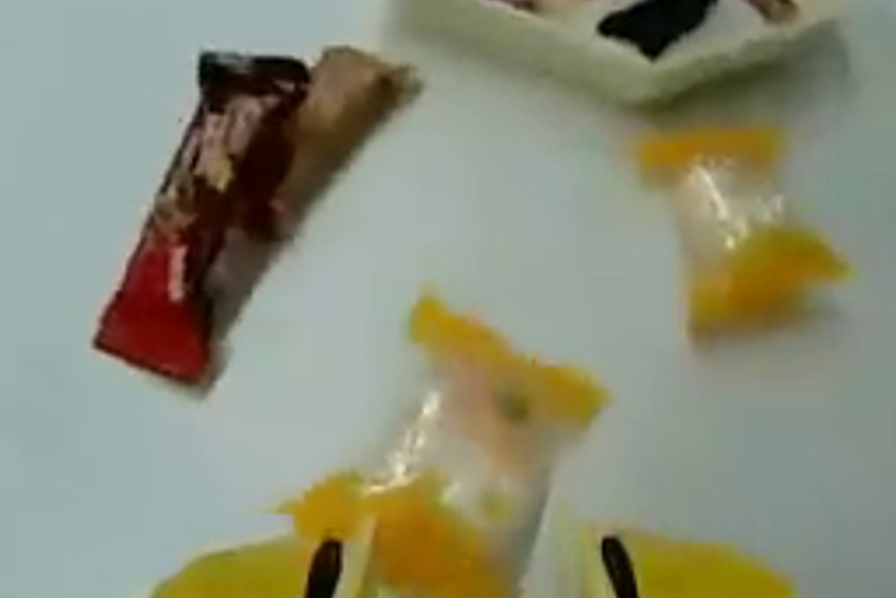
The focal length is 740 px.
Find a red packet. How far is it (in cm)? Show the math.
Location: (232, 162)
Edges: (157, 190), (272, 234)
Span in pixels = sqrt((272 - 157)**2 + (234 - 190)**2) = 123 px
Actual span ~ 3.6 cm
Depth = focal length * actual span / span in pixels = 740 * 3.6 / 123 = 21.7 cm
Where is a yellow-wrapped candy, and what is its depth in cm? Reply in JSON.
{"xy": [750, 260], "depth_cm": 19.7}
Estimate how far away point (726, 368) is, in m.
0.194
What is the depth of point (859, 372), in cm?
19.3
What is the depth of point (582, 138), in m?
0.251
